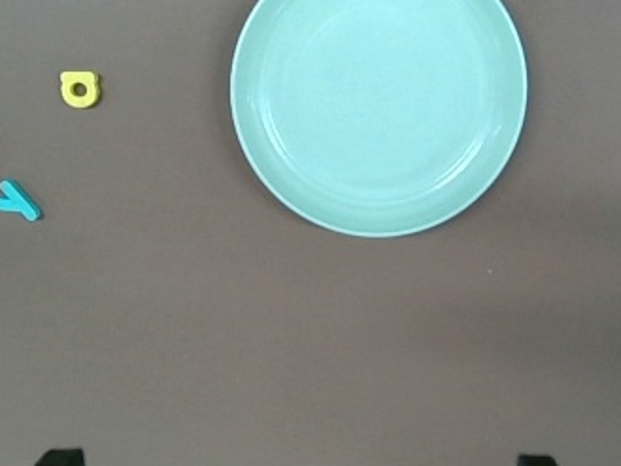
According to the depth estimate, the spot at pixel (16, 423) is 603 mm from the camera.
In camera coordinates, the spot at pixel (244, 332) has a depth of 568 mm.
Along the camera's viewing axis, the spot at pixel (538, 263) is 536 mm out.
